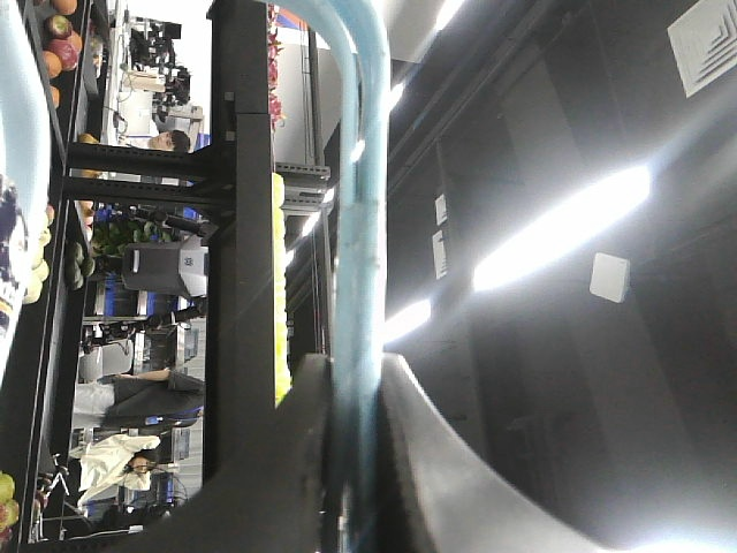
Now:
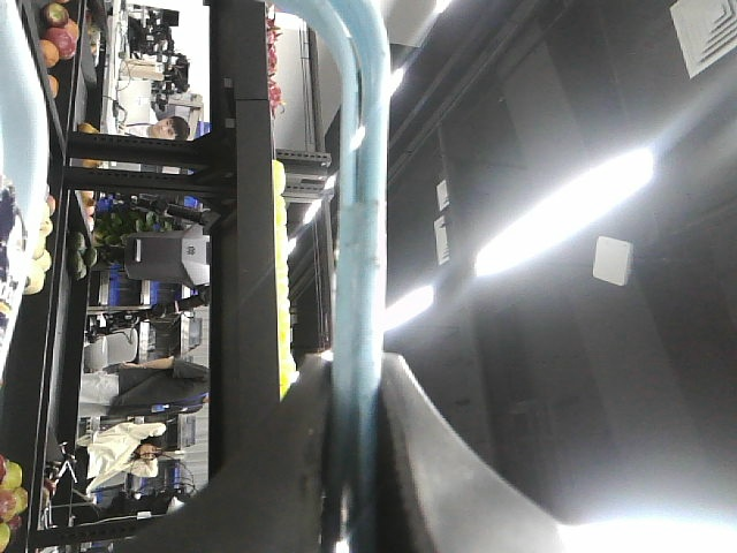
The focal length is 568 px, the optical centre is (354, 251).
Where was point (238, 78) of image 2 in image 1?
[240, 92]
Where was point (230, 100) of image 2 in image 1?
[231, 113]
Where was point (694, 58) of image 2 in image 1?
[692, 77]
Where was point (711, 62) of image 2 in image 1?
[708, 82]
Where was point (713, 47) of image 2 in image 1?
[710, 67]
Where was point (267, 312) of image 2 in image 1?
[264, 325]
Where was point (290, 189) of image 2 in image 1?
[289, 202]
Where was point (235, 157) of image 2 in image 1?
[235, 169]
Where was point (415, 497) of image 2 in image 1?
on the gripper
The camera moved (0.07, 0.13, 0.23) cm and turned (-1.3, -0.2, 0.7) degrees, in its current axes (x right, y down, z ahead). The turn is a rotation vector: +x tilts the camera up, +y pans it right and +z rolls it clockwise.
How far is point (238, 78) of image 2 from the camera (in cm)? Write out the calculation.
Same point in image 1: (240, 92)
Lens distortion: small
Corrected for the turn = (240, 92) rotated by (1.3, 0.2, -0.7) degrees = (239, 80)
Disparity in y = 80 − 78 = 2 px, too small to triangulate
Depth ≈ 172.8 cm
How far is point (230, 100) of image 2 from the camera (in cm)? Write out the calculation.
Same point in image 1: (231, 113)
Lens distortion: small
Corrected for the turn = (231, 113) rotated by (1.3, 0.2, -0.7) degrees = (231, 101)
Disparity in x = 231 − 230 = 1 px, too small to triangulate
Depth ≈ 170.0 cm
